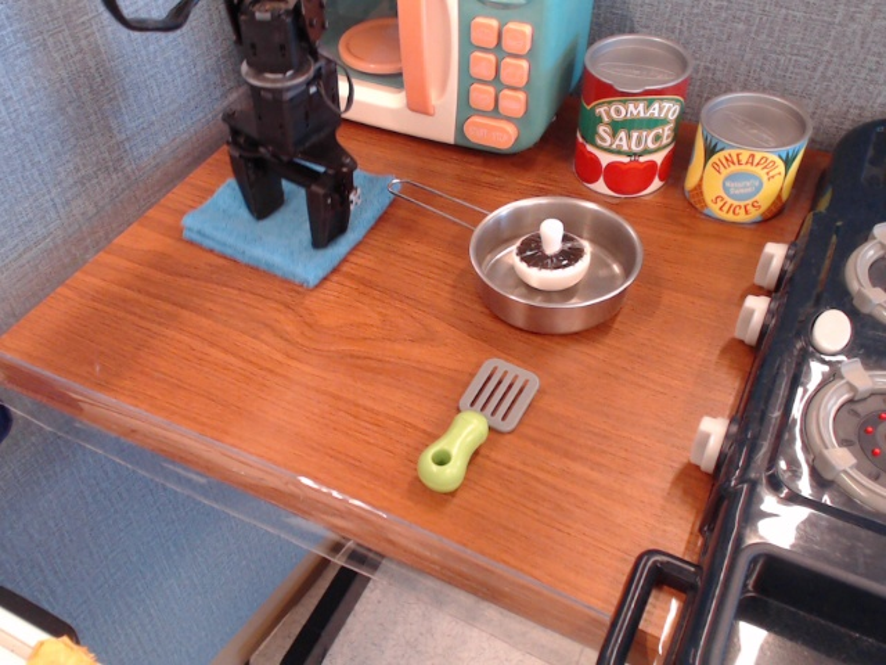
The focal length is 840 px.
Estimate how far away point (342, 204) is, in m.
0.500
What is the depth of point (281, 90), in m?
0.472
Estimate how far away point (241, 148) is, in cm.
52.7
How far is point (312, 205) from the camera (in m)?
0.503
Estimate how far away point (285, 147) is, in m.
0.495
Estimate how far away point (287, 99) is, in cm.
47.6
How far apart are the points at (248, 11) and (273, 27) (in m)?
0.015
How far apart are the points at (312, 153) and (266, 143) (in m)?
0.031
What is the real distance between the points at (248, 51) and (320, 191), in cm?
8.6
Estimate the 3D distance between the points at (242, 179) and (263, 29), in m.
0.105
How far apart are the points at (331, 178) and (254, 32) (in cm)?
8.9
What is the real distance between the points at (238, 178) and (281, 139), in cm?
5.5
